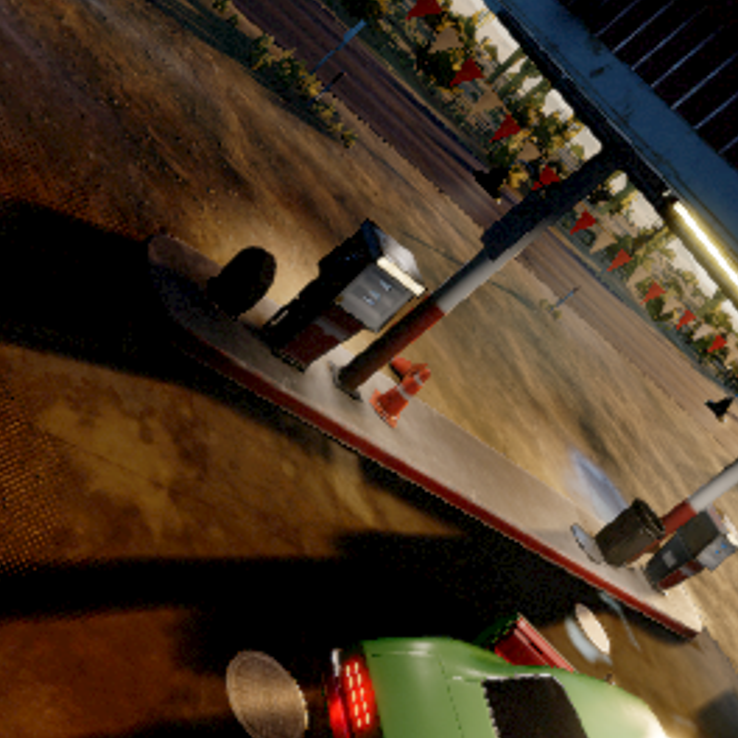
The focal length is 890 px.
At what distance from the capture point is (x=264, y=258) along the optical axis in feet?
28.2

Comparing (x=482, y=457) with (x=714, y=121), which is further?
(x=482, y=457)

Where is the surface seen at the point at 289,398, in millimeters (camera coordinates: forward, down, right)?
(8990, 222, -702)

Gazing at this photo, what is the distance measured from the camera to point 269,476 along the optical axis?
26.6 feet

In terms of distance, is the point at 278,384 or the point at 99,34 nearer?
the point at 278,384

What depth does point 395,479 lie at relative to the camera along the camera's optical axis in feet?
32.8

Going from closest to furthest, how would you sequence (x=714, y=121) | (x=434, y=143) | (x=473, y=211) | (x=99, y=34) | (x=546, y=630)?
(x=714, y=121), (x=546, y=630), (x=99, y=34), (x=473, y=211), (x=434, y=143)

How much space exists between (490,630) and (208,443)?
9.17 ft

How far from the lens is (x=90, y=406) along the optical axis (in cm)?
691

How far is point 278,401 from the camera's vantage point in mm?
8980

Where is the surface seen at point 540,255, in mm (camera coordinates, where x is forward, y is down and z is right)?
(26808, -3527, 5310)

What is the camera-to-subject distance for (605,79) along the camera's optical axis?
136 inches

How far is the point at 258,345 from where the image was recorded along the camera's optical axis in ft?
29.7

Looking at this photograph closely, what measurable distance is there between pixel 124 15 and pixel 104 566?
9.00 meters

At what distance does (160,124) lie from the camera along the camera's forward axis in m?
11.1

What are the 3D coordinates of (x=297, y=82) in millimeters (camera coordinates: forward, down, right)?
(16974, -5526, -1322)

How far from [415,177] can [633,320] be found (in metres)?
17.7

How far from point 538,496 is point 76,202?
7247mm

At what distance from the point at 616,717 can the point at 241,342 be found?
4.62 m

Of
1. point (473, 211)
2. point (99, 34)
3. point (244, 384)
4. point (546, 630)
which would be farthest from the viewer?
point (473, 211)

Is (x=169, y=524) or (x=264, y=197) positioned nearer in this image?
(x=169, y=524)

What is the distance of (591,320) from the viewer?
2602 centimetres

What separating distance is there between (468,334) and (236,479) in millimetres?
8575
